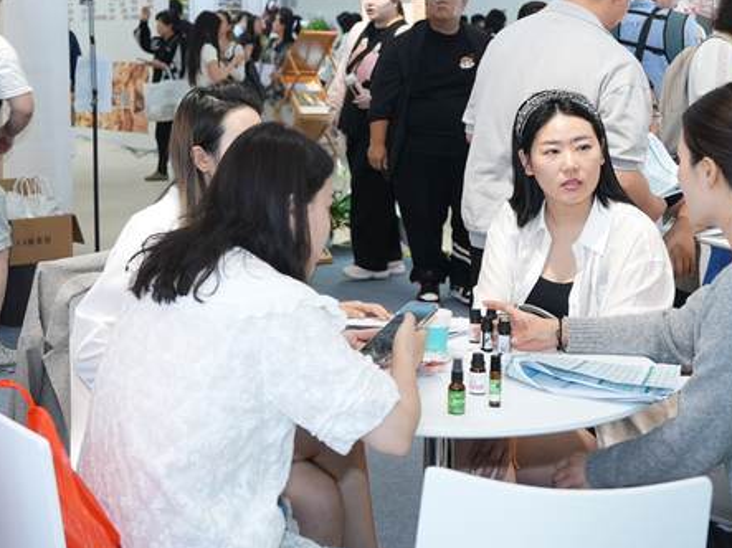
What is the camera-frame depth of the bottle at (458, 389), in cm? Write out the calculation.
Opposite edges: (456, 356), (456, 415)
Physical size across the line of sight ~ 9.9 cm
Apparent size = 415 - 356 = 59 px
Focal length ~ 1270 px
Depth = focal length * physical size / apparent size = 1270 * 9.9 / 59 = 213.1 cm
